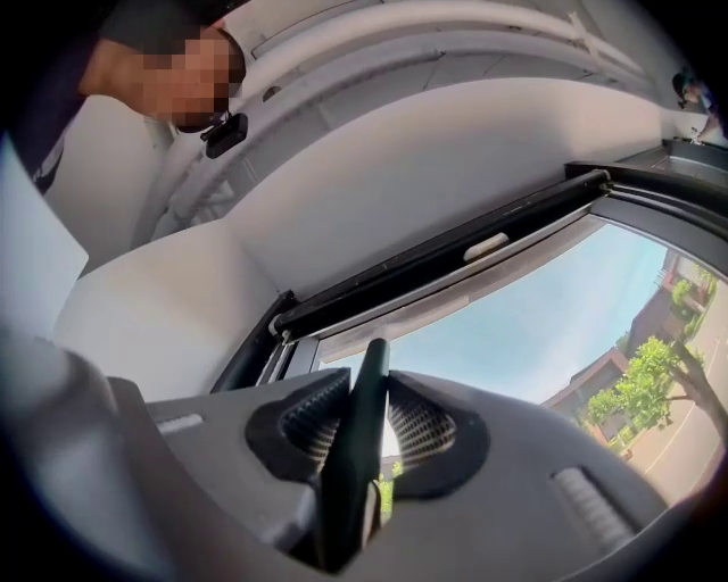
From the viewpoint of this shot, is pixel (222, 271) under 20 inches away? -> Yep
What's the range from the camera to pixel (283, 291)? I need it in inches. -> About 17.6 inches
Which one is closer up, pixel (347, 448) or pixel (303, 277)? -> Pixel (347, 448)
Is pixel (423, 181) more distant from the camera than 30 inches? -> Nope
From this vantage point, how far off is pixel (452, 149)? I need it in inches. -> About 11.2 inches
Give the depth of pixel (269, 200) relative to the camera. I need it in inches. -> About 13.2 inches
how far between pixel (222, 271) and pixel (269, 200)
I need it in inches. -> About 7.7 inches
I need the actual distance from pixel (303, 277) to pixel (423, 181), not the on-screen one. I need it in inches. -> About 14.1 inches
